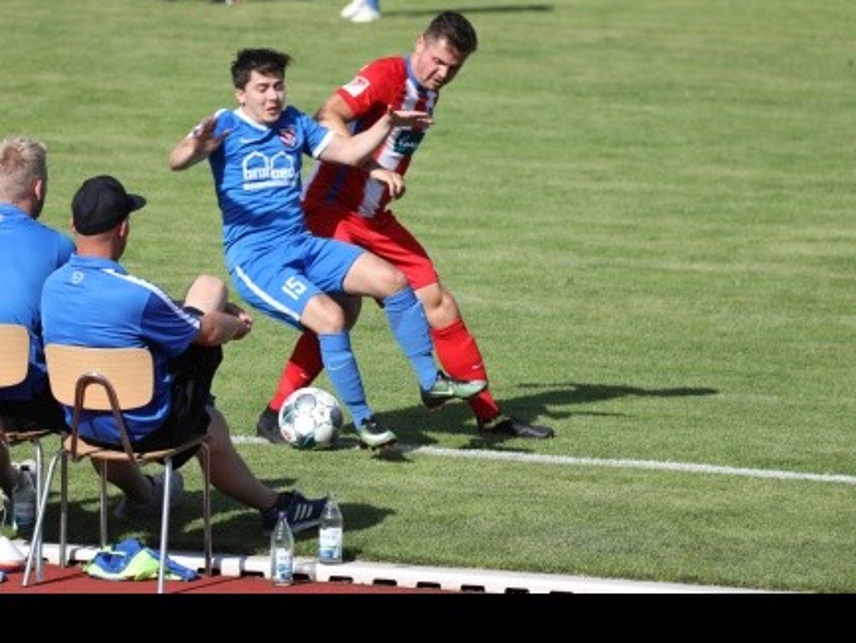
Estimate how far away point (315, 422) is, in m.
20.875
